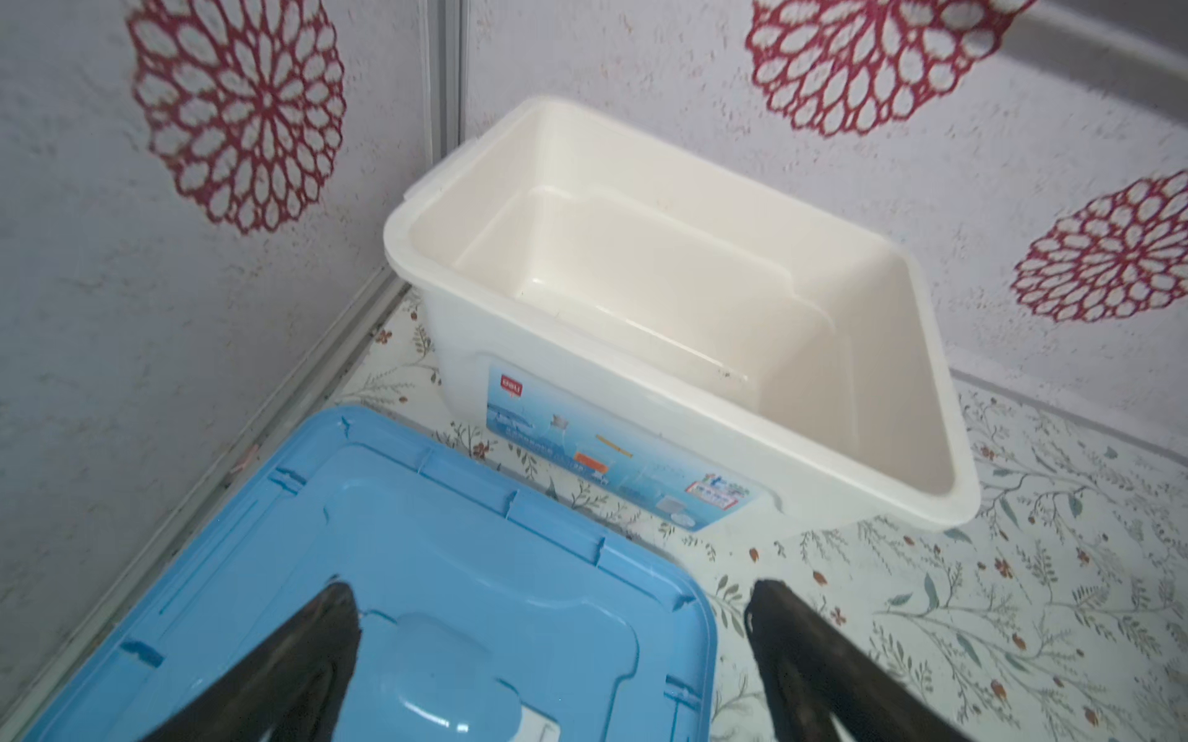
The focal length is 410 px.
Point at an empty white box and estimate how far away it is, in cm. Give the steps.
Position in the image: (957, 501)
Edges: (393, 212), (975, 466)
Size in the image = √((975 - 393)² + (466 - 212)²) = 635 px
Real size ≈ 32.3 cm
Distance = focal length × real size / size in the image = 410 × 32.3 / 635 = 20.9 cm
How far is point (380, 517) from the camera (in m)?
0.30
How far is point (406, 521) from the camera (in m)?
0.30
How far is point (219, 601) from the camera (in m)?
0.25
